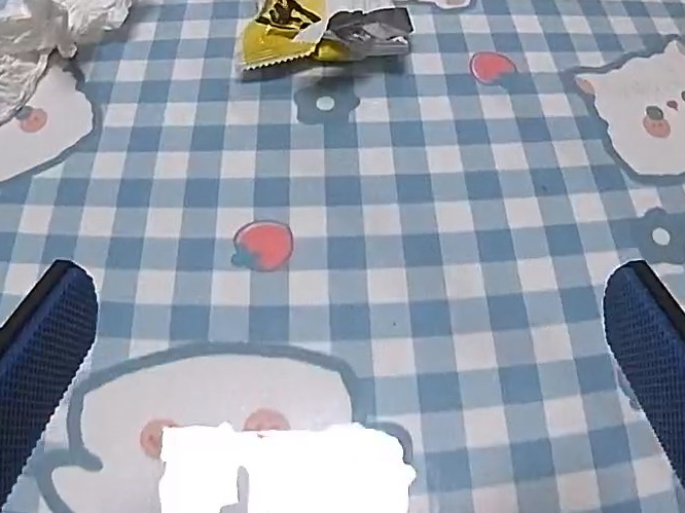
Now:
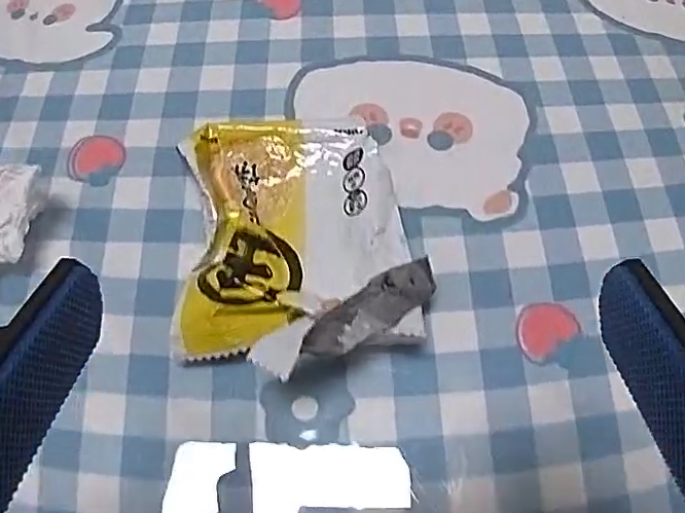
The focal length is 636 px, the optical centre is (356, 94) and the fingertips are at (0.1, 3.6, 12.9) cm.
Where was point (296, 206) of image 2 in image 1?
out of view
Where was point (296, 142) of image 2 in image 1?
out of view
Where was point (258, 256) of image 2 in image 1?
[295, 13]
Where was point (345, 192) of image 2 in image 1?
out of view
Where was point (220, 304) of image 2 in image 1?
[271, 27]
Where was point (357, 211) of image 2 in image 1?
out of view
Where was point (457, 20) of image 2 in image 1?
out of view
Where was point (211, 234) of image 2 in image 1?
[263, 2]
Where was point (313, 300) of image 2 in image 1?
[332, 30]
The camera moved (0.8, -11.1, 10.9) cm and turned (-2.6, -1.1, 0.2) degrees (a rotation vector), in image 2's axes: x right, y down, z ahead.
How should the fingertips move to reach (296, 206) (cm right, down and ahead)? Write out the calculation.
In image 1: out of view, so can't triangulate
Depth by eye ≈ 22.4 cm
Right of the camera = (x - centre x) * depth / focal length = (296 - 356) * 22.4 / 636 = -2.1 cm
Down from the camera = (y - centre y) * depth / focal length = (206 - 94) * 22.4 / 636 = 3.9 cm
Offset = (right, down, depth) - fingertips = (-2.1, 3.9, 22.4) - (0.1, 3.6, 12.9) = (-2.2, 0.3, 9.5) cm
Between the fingers? no
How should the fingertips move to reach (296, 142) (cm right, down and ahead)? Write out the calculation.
In image 1: out of view, so can't triangulate
Depth by eye ≈ 24.1 cm
Right of the camera = (x - centre x) * depth / focal length = (296 - 356) * 24.1 / 636 = -2.3 cm
Down from the camera = (y - centre y) * depth / focal length = (142 - 94) * 24.1 / 636 = 1.8 cm
Offset = (right, down, depth) - fingertips = (-2.3, 1.8, 24.1) - (0.1, 3.6, 12.9) = (-2.4, -1.8, 11.2) cm
Between the fingers? no
